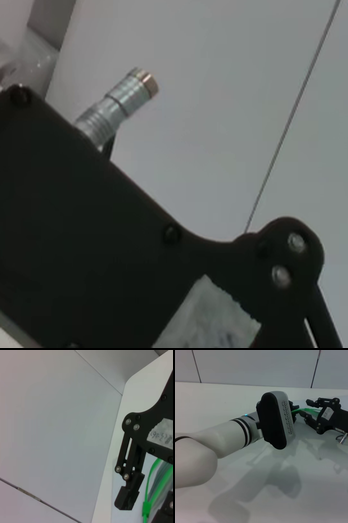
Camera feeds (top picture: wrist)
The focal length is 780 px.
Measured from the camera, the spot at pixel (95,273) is 16.3 cm away.
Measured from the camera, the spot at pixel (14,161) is 16.5 cm away.
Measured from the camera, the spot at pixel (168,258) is 16.6 cm away.
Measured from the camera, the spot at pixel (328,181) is 53.7 cm away.
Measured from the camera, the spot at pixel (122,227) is 16.6 cm away.
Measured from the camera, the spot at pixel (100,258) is 16.4 cm away.
